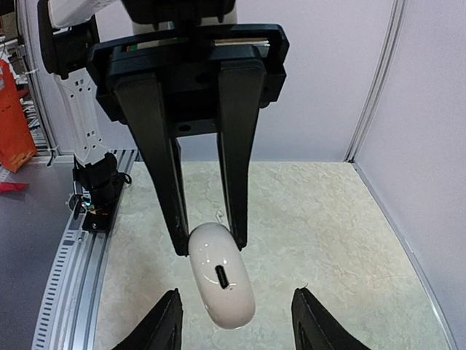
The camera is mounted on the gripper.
how much do we shift the wrist sideways to center the fingers on the small white earbud
Measure in mm.
It comes to 6 mm left.

In the hand cam, gripper up or down to aim squarely at the small white earbud?
I'd say up.

